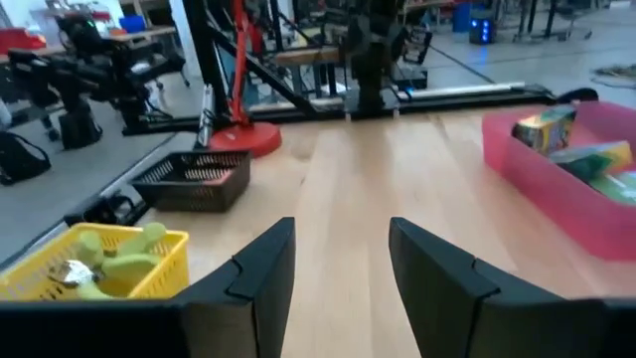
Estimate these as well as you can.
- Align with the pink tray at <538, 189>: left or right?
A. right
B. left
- A
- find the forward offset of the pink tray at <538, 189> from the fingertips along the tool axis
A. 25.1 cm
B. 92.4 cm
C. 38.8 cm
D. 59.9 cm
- A
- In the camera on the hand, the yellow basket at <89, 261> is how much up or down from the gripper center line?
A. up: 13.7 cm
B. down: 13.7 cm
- B
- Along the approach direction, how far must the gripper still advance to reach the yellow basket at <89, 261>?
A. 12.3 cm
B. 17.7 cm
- B
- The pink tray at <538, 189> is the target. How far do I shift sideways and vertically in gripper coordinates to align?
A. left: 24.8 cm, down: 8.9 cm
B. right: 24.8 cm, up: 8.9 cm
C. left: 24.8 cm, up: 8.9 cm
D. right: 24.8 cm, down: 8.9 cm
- D
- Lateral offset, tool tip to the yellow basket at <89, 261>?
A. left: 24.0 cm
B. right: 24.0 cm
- A
